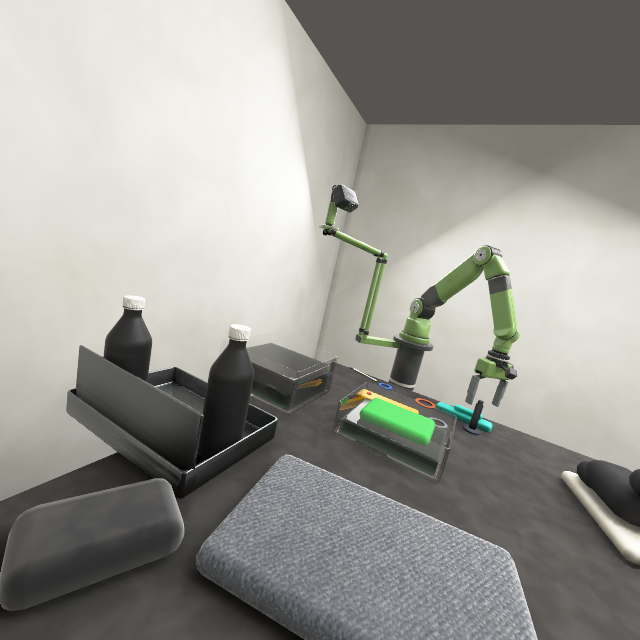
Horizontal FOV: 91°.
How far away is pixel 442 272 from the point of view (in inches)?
97.03

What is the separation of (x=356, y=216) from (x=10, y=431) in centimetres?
254.1

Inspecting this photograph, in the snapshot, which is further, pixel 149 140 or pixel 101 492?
pixel 149 140

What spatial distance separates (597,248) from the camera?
6.648ft

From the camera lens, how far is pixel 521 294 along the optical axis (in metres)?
2.232

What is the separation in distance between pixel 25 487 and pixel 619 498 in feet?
5.866

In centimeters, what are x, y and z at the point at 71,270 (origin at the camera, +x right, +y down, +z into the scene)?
(-86.3, -17.2, 108.5)

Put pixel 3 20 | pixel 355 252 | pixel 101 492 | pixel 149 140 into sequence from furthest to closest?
pixel 355 252 → pixel 149 140 → pixel 3 20 → pixel 101 492

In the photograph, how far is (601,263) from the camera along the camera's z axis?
6.632 feet

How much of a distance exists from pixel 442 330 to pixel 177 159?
6.913ft

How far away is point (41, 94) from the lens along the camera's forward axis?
2.960ft

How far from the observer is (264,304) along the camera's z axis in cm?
210.8

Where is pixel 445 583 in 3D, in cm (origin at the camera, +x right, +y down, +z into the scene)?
(16.6, 34.9, 41.4)

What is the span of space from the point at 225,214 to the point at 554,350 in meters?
2.307

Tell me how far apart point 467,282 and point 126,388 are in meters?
1.079

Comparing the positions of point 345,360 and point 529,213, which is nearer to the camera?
point 529,213

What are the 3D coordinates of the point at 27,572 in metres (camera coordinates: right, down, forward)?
(-0.297, 0.256, 0.317)

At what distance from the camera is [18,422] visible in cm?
107.2

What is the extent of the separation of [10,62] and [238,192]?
2.958ft

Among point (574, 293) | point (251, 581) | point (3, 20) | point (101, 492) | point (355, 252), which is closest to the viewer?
point (251, 581)

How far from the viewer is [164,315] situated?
4.781 ft

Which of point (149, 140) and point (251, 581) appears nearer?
point (251, 581)

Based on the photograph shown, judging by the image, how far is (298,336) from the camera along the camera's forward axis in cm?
264.8
